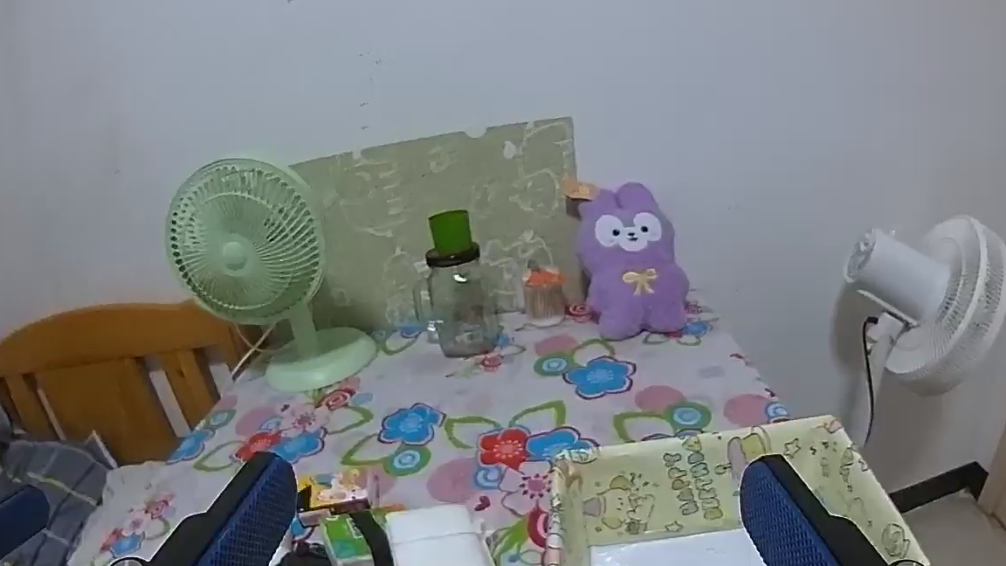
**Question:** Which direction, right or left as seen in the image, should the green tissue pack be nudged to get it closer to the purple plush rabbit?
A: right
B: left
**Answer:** A

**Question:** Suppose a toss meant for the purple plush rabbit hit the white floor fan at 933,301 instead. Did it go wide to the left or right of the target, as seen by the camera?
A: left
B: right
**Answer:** B

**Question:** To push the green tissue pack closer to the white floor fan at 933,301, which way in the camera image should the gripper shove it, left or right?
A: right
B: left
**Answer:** A

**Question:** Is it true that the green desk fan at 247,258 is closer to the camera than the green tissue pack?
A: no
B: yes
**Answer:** A

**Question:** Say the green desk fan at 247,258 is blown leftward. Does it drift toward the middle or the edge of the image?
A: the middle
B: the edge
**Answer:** B

